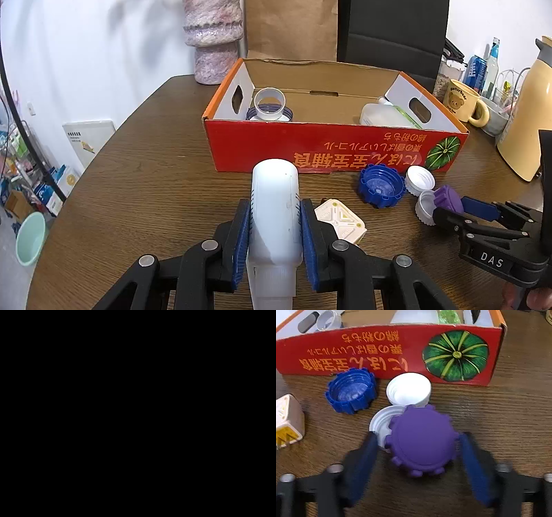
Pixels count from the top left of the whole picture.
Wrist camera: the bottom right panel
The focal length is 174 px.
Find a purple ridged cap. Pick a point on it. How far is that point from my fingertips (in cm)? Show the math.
Where the fingertips would meet: pixel (421, 436), depth: about 12.9 cm
Purple ridged cap: pixel (422, 440), depth: about 11.0 cm
Ahead = object depth - fingertip depth = 11.0 - 12.9 = -1.9 cm
Right of the fingertips: about 0.0 cm
Down from the fingertips: about -0.2 cm
Distance = sqrt(ahead^2 + right^2 + down^2) = sqrt((-1.9)^2 + 0.0^2 + (-0.2)^2) = 1.9 cm
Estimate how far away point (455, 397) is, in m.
0.166
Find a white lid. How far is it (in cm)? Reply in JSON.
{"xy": [380, 425], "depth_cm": 13.6}
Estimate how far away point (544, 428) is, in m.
0.129
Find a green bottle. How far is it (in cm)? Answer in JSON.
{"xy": [448, 313], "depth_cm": 23.2}
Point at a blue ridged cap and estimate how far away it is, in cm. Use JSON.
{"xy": [351, 391], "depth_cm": 17.2}
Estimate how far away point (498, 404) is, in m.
0.155
